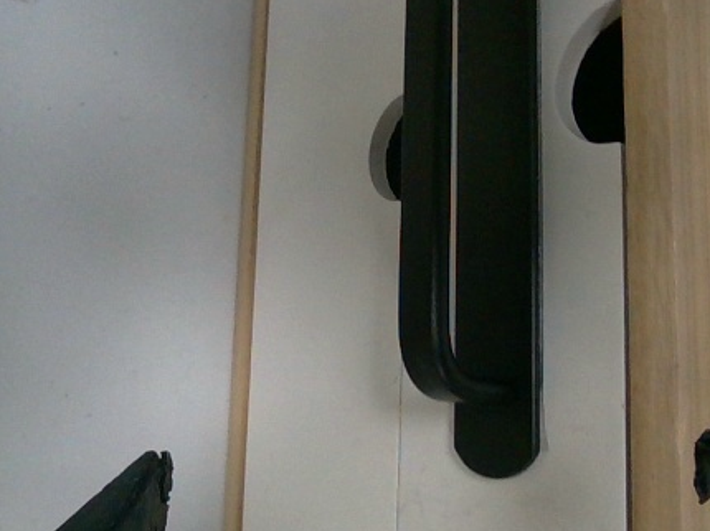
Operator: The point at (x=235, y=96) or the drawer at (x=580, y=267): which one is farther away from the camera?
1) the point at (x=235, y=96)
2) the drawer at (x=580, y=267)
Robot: 1
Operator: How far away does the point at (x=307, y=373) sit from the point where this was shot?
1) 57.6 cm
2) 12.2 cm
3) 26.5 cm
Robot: 3
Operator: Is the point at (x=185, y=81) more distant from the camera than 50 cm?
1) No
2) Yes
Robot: 1
